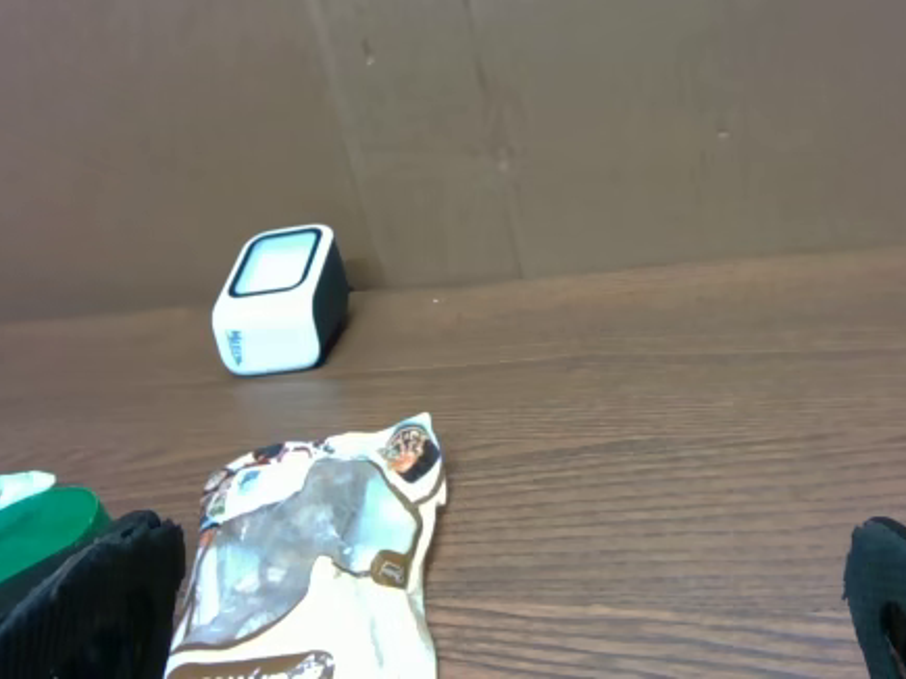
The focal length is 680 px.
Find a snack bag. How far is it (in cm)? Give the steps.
Position in the image: (317, 523)
Edges: (198, 546), (428, 546)
Span in the image = 428 - 198 = 230 px
Physical span ~ 12.4 cm
Distance from the camera = focal length * physical span / span in the image = 680 * 12.4 / 230 = 36.7 cm
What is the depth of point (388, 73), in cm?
59.6
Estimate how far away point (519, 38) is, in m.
0.56
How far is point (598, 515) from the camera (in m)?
0.35
